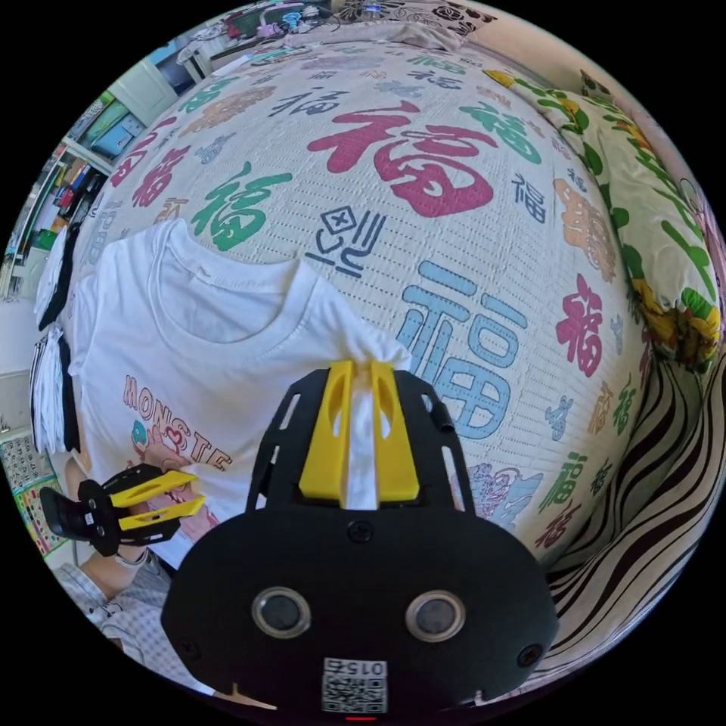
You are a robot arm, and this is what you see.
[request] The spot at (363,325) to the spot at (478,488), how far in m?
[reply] ~0.240 metres
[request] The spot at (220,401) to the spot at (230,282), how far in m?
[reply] ~0.135 metres
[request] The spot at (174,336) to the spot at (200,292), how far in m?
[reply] ~0.067 metres
